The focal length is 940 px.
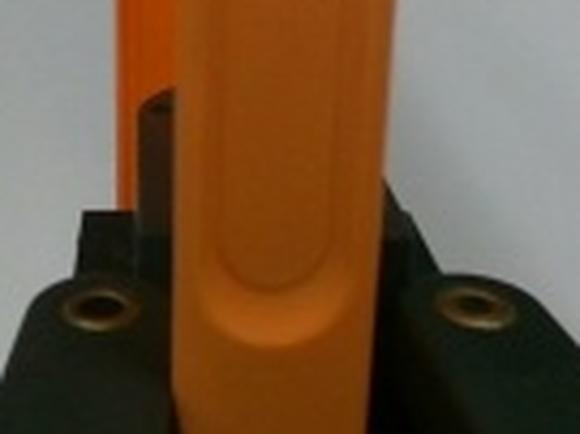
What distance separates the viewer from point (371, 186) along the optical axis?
0.202 feet

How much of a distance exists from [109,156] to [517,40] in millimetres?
123

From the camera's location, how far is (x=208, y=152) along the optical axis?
2.31 inches

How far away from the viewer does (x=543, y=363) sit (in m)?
0.073

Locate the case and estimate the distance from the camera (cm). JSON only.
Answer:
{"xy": [290, 23], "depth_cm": 5.6}

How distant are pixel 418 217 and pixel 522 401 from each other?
0.165 meters

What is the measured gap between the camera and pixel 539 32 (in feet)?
0.907

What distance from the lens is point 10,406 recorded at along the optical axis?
6.3 cm

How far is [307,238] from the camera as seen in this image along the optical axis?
62 millimetres

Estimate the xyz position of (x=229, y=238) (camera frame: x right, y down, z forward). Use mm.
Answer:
(-4, 1, 61)

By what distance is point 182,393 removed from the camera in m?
0.066

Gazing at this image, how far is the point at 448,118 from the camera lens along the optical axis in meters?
0.253

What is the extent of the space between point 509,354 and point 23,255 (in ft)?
0.515

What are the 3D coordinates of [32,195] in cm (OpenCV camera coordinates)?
(-6.2, -0.5, 22.0)
